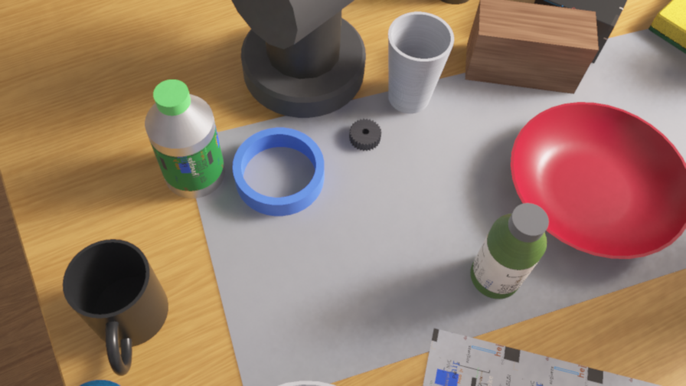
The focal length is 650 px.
How far is the cup at x=412, y=72 from me, looking through this camera?
Answer: 66.1 cm
Need to know the nearer one: the point at x=511, y=204 or the bottle at x=510, y=251.
Answer: the bottle at x=510, y=251
Between the gear at x=365, y=135 and the cup at x=412, y=72, how far is it?
Answer: 8.5 cm
